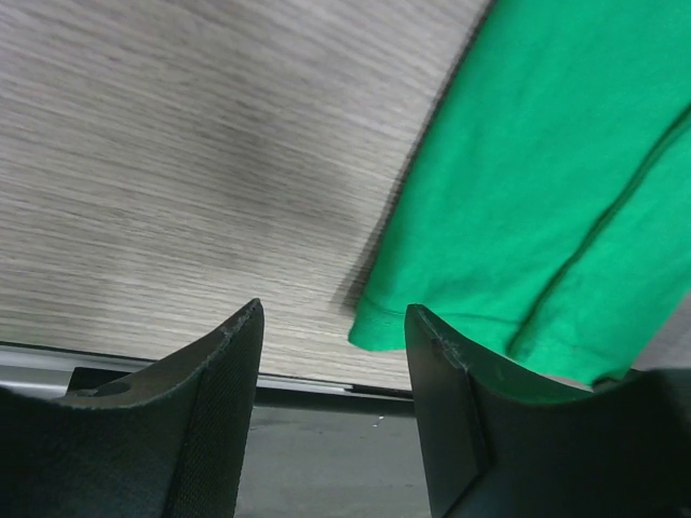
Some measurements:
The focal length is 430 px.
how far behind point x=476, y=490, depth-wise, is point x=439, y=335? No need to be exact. 4 cm
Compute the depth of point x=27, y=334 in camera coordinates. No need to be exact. 15 cm
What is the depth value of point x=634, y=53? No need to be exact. 16 cm
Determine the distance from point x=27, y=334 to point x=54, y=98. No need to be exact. 9 cm
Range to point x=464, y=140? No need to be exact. 16 cm
